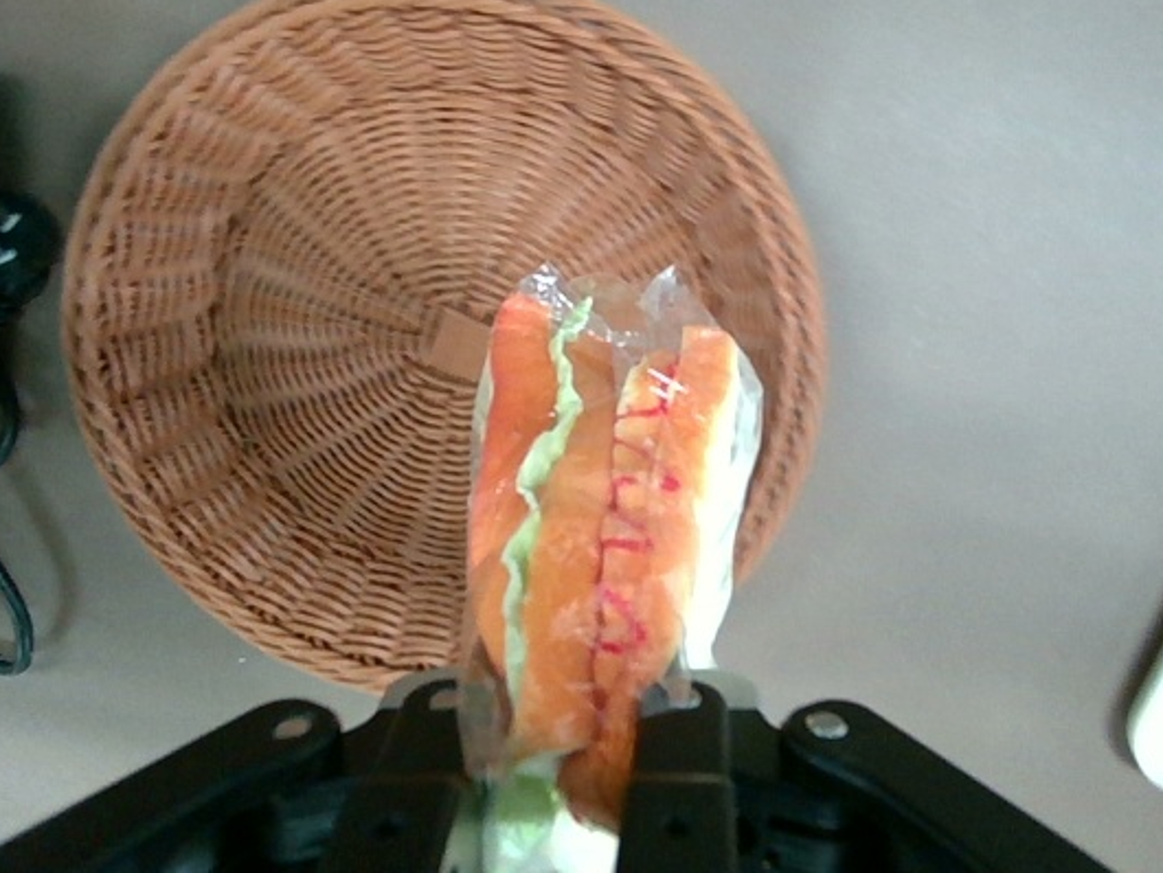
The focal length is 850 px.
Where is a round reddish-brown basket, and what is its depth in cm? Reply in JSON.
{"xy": [312, 213], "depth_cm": 35.3}
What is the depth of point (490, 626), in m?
0.119
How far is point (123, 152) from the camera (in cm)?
31.0
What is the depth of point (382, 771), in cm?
9.9
